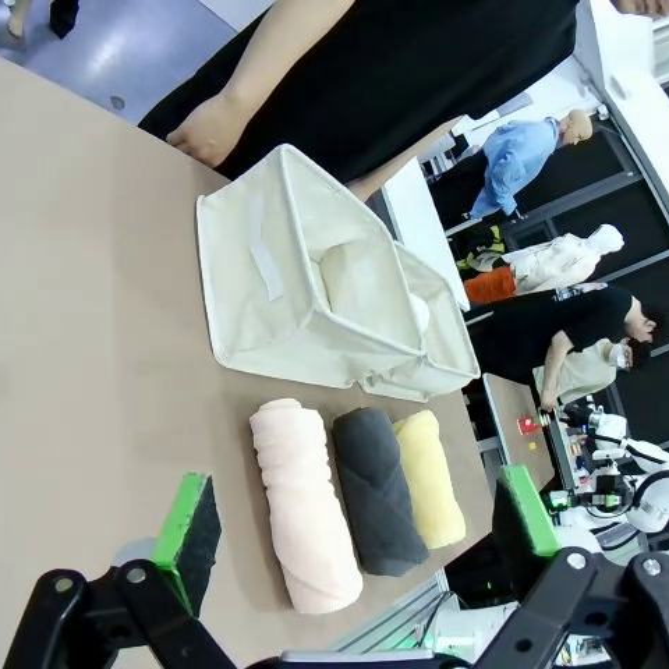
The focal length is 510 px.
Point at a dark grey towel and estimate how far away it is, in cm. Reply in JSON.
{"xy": [375, 487], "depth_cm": 58.3}
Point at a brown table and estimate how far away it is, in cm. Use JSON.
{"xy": [28, 350], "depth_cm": 32.2}
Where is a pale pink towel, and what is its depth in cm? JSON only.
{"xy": [304, 502], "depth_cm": 45.8}
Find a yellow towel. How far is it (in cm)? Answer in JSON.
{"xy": [428, 475], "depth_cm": 73.5}
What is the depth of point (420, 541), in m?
0.58
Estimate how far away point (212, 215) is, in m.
0.56
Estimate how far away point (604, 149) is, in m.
3.77
